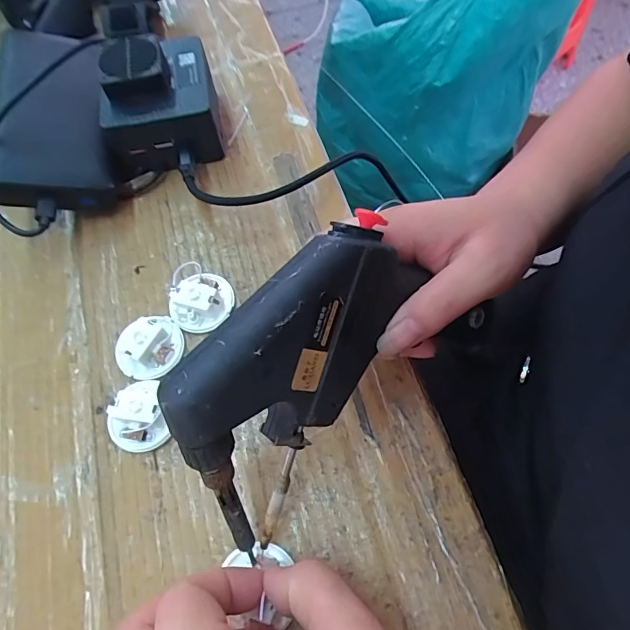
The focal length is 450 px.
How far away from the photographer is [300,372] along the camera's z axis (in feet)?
0.580

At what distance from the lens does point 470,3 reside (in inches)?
21.47

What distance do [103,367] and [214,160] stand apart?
16.1cm

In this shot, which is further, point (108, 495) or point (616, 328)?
point (108, 495)

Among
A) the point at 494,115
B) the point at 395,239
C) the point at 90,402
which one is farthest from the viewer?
the point at 494,115

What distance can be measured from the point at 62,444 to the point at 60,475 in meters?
0.016

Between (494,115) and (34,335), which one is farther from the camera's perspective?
(494,115)

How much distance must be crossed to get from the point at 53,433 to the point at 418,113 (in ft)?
2.000

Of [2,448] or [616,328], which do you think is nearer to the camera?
[616,328]

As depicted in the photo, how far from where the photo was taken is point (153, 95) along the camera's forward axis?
0.954ft

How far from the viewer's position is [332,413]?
0.197 m

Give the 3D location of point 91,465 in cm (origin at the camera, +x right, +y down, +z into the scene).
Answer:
(-11.9, 8.0, 24.1)

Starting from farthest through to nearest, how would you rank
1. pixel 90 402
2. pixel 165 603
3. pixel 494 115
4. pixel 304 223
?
1. pixel 494 115
2. pixel 304 223
3. pixel 90 402
4. pixel 165 603

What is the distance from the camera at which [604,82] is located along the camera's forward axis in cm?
30.5

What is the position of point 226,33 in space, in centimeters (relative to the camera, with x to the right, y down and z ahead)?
(-7.6, -24.3, 39.1)

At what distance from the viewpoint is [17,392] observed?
261 mm

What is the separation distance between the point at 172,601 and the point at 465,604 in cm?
13.1

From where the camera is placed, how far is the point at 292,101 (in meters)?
0.348

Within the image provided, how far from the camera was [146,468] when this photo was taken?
23.7 cm

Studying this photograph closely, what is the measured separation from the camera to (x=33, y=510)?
0.233m

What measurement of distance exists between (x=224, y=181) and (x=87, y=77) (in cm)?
10.3

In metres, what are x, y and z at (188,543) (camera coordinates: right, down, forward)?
(-0.062, 0.112, 0.222)

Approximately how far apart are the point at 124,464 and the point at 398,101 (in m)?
0.598
